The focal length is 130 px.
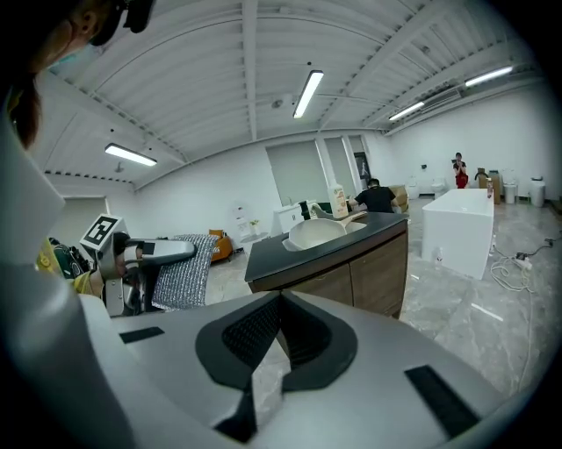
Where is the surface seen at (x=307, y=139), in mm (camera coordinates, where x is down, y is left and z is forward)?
(-2485, -724, 3420)

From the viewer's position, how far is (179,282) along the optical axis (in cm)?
14.5

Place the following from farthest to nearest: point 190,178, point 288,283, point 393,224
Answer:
point 190,178 > point 393,224 > point 288,283

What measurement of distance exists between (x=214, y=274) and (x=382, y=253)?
2733 millimetres

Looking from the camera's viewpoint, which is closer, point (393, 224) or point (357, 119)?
point (393, 224)

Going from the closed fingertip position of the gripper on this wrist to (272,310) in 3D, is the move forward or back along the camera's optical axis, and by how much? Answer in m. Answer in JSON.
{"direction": "back", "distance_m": 0.019}

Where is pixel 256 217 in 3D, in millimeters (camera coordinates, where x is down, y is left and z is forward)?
(-219, 669, 3386)

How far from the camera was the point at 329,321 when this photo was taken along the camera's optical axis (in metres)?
0.059

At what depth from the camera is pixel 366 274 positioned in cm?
50.3

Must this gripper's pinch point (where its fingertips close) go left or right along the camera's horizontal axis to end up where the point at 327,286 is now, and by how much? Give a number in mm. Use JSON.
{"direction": "right", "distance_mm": 183}

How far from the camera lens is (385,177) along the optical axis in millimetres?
3719

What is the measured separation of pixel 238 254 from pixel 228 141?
2900 millimetres

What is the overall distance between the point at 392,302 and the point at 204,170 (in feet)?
13.464

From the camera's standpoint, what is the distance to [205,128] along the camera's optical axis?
2.099 metres

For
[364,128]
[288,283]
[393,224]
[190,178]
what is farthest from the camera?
[364,128]

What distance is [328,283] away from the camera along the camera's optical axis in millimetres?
474

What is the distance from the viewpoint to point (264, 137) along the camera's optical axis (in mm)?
3041

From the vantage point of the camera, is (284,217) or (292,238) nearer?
(292,238)

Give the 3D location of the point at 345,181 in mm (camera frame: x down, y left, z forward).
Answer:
(-1367, -1926, 3742)

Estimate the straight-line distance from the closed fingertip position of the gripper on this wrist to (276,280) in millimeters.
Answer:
350

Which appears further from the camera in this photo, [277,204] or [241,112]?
[277,204]

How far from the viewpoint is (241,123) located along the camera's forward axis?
7.731 ft

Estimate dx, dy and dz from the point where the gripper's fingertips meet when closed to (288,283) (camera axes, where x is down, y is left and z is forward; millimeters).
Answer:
(152, -27, 337)

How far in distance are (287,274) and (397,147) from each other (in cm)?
612.8

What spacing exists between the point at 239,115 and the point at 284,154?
1.644 meters

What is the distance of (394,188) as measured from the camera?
2.509m

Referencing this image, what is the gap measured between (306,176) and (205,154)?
278.9cm
